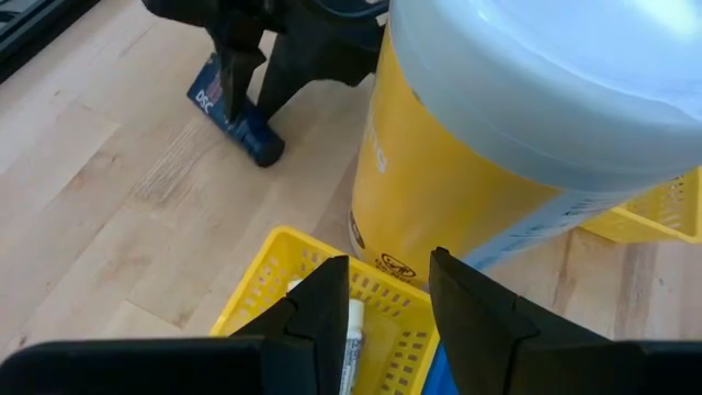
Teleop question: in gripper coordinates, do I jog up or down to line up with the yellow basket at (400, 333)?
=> In the gripper's own frame, pointing straight at the yellow basket at (400, 333) requires the gripper to move down.
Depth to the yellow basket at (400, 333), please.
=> Close to 240 millimetres.
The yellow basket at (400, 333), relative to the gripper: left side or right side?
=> Looks like right.
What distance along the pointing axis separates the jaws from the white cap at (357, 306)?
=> About 100 millimetres along the axis.
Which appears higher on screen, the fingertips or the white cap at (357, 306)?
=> In the photo, the fingertips appear higher than the white cap at (357, 306).
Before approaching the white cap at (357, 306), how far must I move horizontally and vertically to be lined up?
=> Move 8 millimetres left and 90 millimetres down to align with the white cap at (357, 306).
